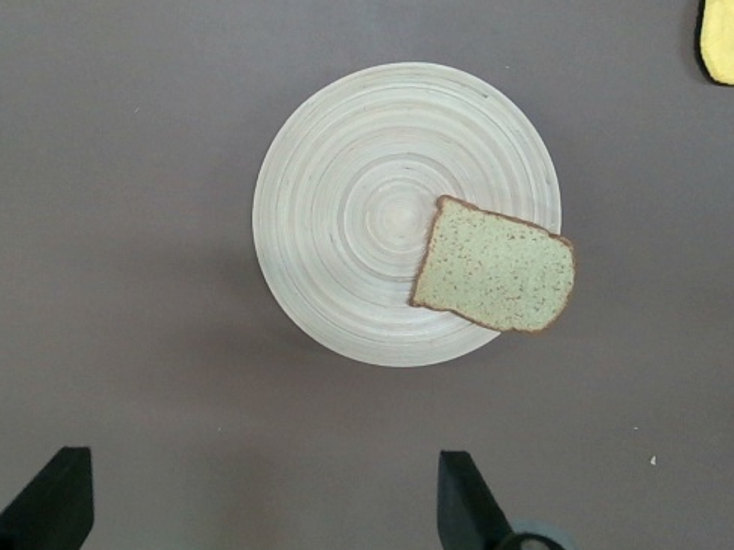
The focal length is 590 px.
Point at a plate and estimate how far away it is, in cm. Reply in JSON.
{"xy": [396, 136], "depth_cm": 57.3}
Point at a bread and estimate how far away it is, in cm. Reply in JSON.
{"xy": [497, 271], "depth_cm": 55.9}
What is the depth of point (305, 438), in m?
0.654
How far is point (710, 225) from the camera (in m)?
0.587
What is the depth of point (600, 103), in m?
0.573
